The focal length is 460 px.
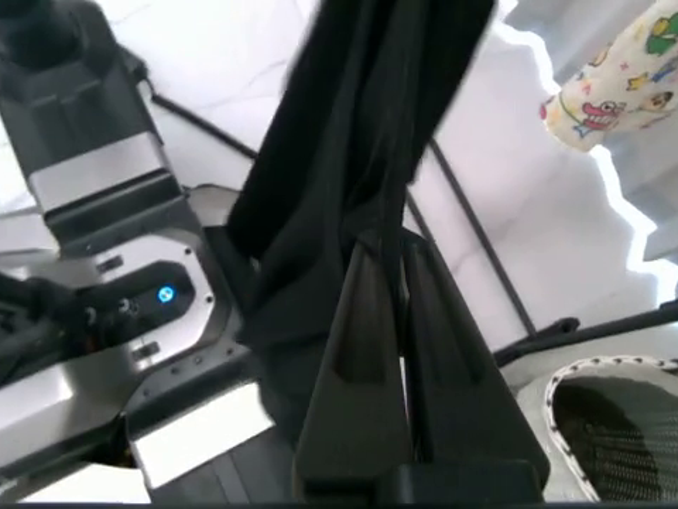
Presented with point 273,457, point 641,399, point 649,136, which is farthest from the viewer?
point 649,136

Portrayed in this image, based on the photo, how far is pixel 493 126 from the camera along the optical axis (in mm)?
1268

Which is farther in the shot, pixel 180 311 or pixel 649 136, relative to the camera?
pixel 649 136

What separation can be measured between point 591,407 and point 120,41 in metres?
1.35

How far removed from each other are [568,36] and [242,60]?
943 mm

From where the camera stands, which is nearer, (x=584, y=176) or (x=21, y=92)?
(x=21, y=92)

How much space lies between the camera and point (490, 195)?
47.16 inches

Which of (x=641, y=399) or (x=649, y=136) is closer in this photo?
(x=641, y=399)

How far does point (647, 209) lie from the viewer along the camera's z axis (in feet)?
4.04

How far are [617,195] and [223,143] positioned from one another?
109.0 cm

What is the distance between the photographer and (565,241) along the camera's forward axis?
119.9cm

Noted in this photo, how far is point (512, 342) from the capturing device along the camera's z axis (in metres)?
1.09

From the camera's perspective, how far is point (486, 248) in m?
1.15

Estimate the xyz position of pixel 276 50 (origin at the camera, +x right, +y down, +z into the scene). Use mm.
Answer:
(-164, -535, 1197)

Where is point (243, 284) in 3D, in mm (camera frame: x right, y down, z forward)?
(-110, 35, 531)

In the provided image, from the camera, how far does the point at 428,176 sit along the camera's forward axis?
1178mm

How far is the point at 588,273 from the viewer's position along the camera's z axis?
1.18m

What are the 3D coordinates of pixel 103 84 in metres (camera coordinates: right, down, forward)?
(-0.276, -0.200, 0.539)

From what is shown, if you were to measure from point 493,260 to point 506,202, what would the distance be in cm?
17.4

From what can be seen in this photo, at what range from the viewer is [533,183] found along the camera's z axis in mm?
1237

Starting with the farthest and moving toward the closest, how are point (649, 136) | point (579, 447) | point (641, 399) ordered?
point (649, 136), point (579, 447), point (641, 399)

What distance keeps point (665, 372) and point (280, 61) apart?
3.516 ft

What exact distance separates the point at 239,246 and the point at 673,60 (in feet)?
1.75
